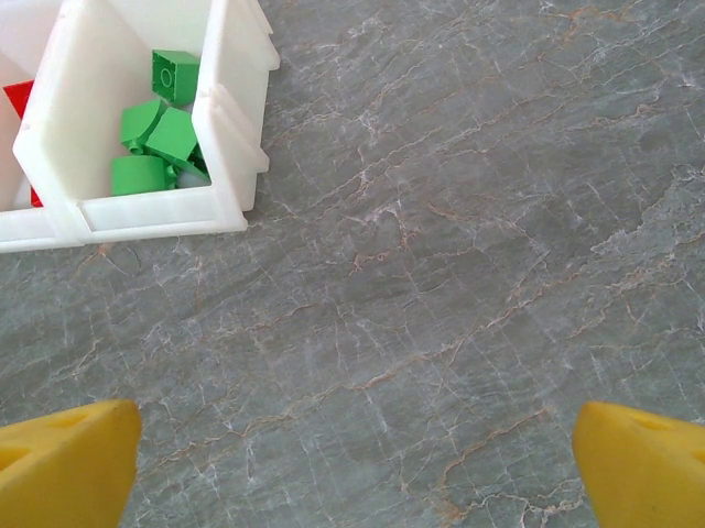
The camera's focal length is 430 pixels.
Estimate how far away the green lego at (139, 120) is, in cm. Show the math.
Physical size: about 3.6 cm
Edges: (125, 147), (150, 101)
Size in pixels = sqrt((150 - 125)^2 + (147 - 101)^2) = 52 px
Distance = focal length * physical size / size in pixels = 430 * 3.6 / 52 = 29.8 cm
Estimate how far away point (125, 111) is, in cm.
30.3
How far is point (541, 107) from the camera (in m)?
0.26
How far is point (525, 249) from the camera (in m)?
0.23
